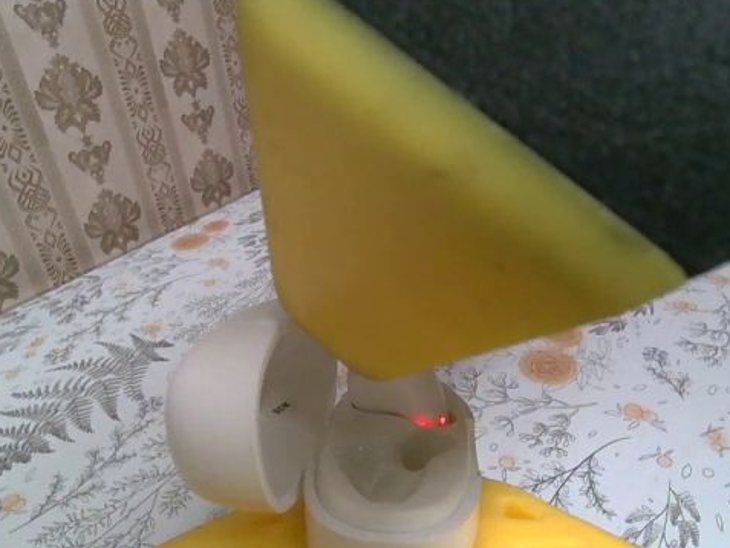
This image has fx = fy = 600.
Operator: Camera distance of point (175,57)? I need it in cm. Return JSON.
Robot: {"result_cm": 67.7}
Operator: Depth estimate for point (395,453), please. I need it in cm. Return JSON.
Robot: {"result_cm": 7.2}
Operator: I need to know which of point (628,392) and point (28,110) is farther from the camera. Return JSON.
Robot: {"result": "point (28,110)"}
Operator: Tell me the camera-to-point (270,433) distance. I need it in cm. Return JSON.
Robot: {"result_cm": 6.8}
